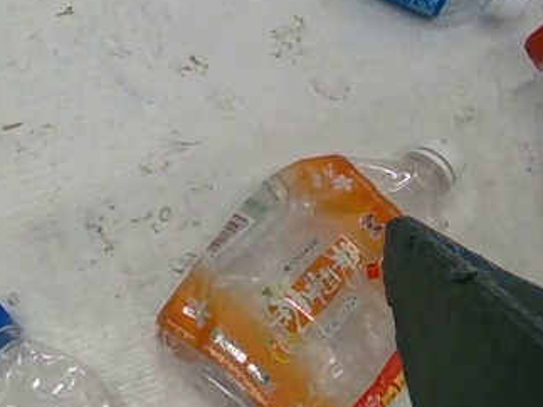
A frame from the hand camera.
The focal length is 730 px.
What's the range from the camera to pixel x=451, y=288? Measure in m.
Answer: It's about 0.115 m away.
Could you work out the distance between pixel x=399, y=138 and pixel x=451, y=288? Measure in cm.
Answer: Around 37.0 cm.
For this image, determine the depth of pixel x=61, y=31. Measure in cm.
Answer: Pixel x=61, y=31 sits about 46.9 cm away.
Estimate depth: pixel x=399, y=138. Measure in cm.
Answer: Maybe 47.6 cm.
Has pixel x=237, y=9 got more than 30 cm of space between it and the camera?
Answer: Yes
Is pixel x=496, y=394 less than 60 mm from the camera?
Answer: No
